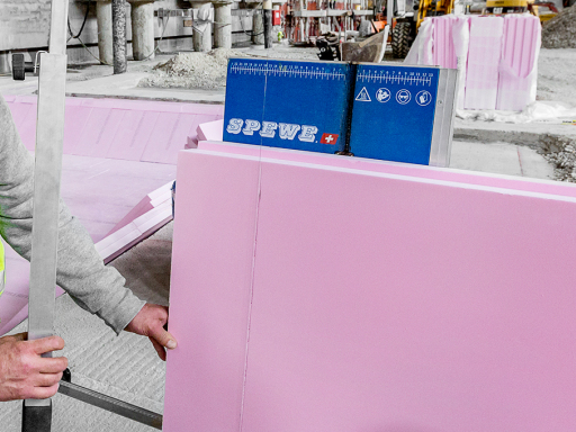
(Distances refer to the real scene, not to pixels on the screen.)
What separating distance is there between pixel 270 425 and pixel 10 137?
33.9 inches

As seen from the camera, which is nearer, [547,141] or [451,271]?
[451,271]

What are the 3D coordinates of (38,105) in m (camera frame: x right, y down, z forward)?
(-0.34, -0.15, 0.90)

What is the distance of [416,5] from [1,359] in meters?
20.7

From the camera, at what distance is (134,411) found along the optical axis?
1.86 metres

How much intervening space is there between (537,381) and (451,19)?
8.71 metres

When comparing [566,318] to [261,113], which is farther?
[261,113]

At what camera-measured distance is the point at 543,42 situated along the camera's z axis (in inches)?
931

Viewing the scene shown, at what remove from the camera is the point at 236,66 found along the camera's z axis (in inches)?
59.0

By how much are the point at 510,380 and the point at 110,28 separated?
1282 cm

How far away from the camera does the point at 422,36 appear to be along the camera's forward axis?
932 cm

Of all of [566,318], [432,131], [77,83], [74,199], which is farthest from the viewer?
[77,83]

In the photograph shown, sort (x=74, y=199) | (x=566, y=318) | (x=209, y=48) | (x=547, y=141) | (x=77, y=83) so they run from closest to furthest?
(x=566, y=318)
(x=74, y=199)
(x=547, y=141)
(x=77, y=83)
(x=209, y=48)

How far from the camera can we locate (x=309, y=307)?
1.34 meters

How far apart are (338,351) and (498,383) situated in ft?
0.98

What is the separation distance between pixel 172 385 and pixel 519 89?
893cm

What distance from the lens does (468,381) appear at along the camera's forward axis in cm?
122

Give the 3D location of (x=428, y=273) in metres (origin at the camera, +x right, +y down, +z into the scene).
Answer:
(0.24, 0.11, 1.22)

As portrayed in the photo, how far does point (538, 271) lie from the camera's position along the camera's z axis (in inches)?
45.0

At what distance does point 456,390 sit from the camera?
1.23 meters

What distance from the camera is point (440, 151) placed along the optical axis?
57.8 inches

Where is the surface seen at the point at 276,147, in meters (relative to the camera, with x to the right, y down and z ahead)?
(-0.03, -0.14, 1.44)

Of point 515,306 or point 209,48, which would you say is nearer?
point 515,306
